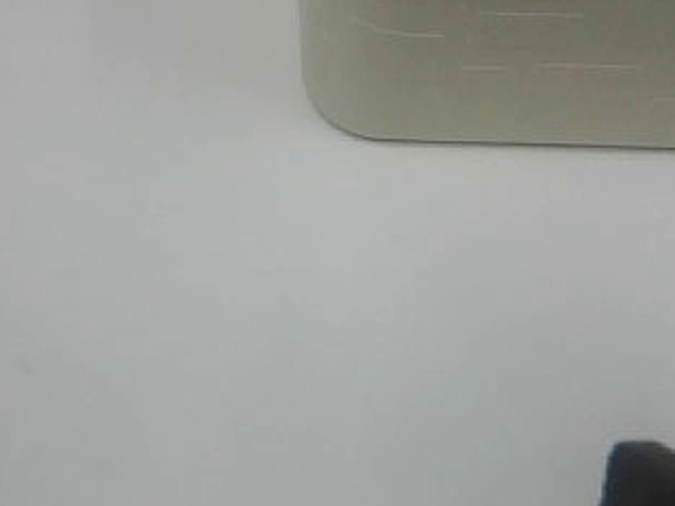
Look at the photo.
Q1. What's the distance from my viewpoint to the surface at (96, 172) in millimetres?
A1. Its depth is about 407 millimeters.

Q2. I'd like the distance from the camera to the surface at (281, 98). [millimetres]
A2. About 439 millimeters.

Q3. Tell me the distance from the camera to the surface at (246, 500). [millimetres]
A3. I'd say 344 millimeters.

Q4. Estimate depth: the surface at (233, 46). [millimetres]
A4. It's about 451 millimeters away.

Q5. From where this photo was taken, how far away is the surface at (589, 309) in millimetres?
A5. Roughly 400 millimeters.

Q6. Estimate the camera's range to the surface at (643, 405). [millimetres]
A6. About 382 millimeters.

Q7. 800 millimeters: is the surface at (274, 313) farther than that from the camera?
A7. no

